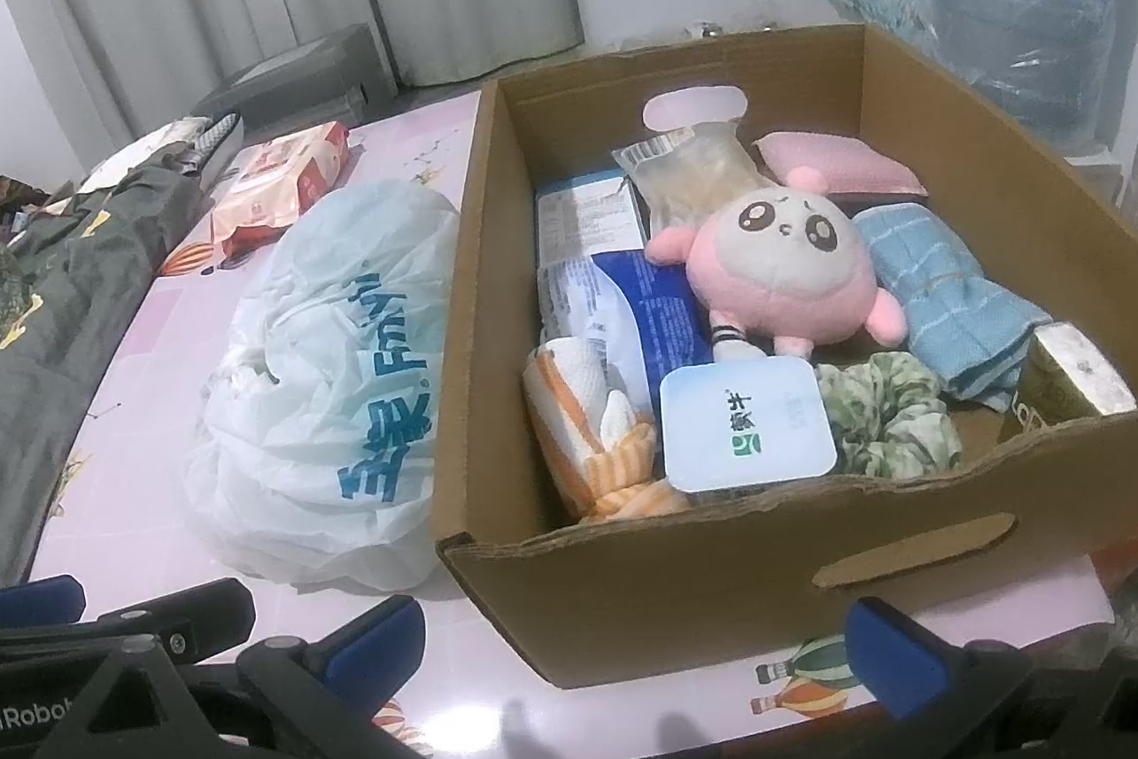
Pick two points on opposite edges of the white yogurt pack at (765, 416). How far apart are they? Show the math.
Physical span ≈ 6.2 cm
Edges: (662, 432), (824, 408)
Span in pixels = √((824 - 662)² + (432 - 408)²) = 164 px
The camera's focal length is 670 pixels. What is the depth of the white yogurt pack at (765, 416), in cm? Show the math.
Distance = focal length · physical span / span in pixels = 670 · 6.2 / 164 = 25.3 cm
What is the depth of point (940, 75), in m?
0.321
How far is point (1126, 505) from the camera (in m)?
0.211
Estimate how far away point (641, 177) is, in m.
0.420
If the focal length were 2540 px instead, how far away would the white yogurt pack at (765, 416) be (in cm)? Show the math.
Distance = focal length · physical span / span in pixels = 2540 · 6.2 / 164 = 96.0 cm
